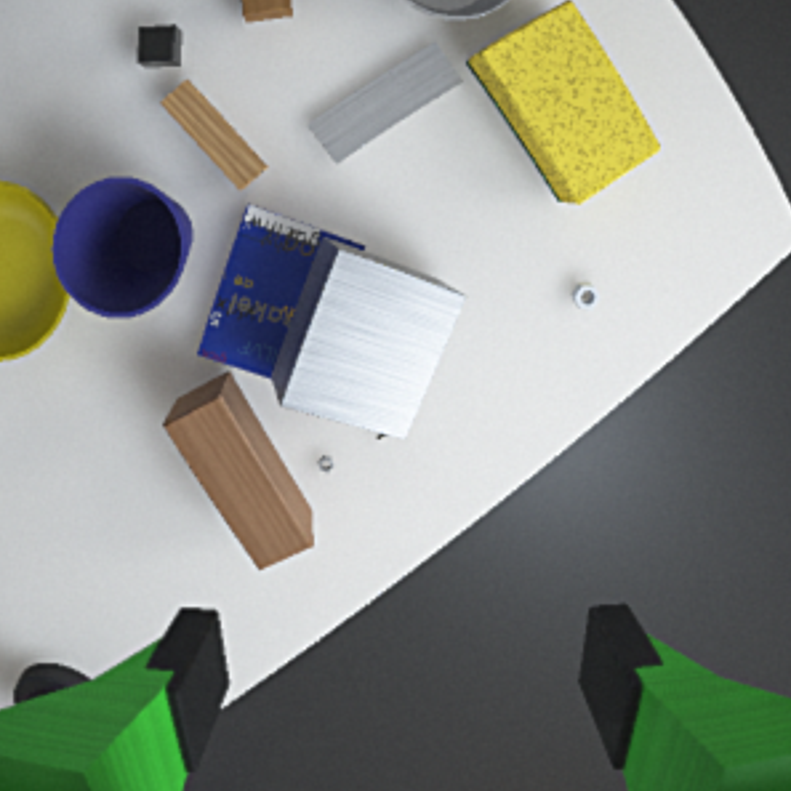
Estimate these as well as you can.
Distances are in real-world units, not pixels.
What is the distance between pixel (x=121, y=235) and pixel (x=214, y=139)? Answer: approximately 3.2 inches
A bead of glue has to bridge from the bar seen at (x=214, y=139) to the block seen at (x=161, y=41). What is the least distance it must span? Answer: approximately 0.5 inches
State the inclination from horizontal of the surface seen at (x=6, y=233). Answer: approximately 2 degrees
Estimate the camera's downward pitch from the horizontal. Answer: approximately 70 degrees
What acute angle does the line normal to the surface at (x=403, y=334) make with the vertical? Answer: approximately 10 degrees
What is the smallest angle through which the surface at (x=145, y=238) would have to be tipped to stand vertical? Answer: approximately 90 degrees
